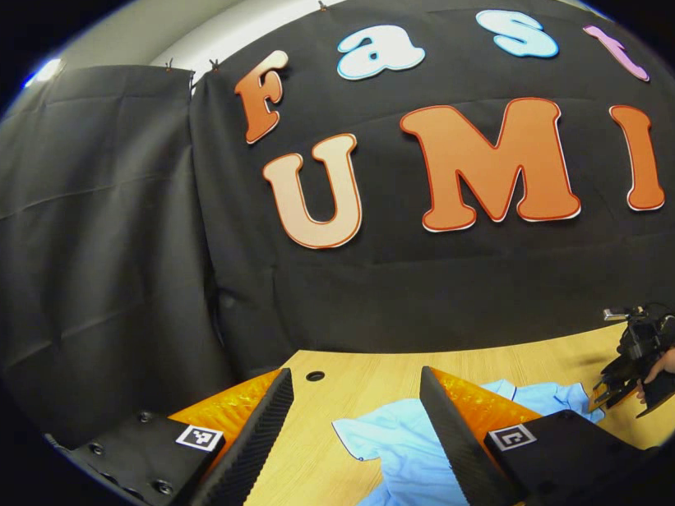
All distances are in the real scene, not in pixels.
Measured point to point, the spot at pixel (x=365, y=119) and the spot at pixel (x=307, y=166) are 218 mm apart.
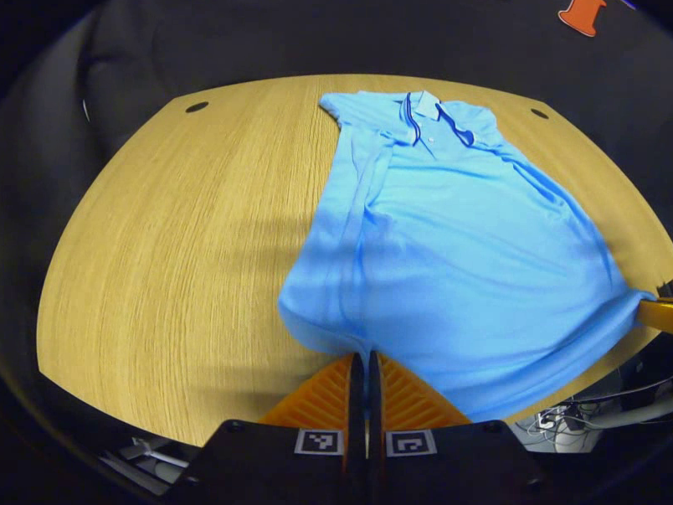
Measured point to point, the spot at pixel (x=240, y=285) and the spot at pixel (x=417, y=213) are 189 mm apart.
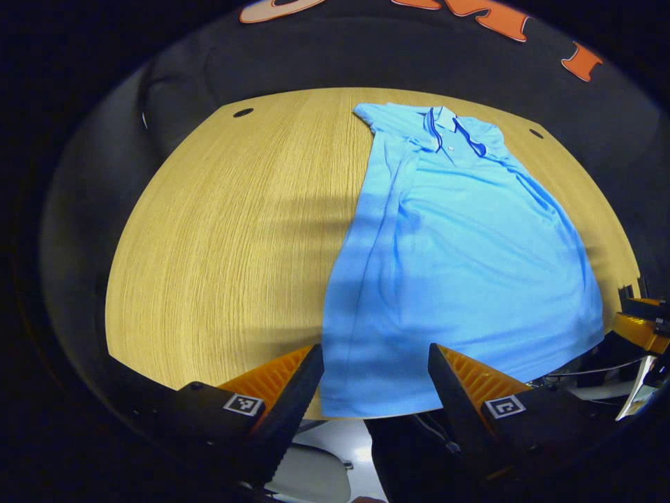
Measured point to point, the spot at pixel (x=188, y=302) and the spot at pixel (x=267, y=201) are 180 mm apart.
